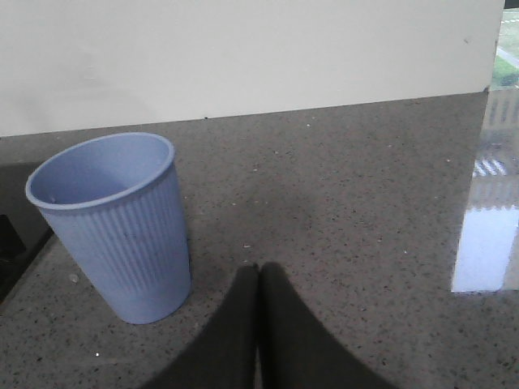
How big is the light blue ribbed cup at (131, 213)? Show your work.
Actual size: about 12.1 cm
Edge pixels: (79, 144), (189, 289)
Size in pixels = sqrt((189 - 79)^2 + (289 - 144)^2) = 182 px
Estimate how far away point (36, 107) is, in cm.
54.6
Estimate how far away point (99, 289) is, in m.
0.246
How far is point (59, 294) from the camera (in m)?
0.297
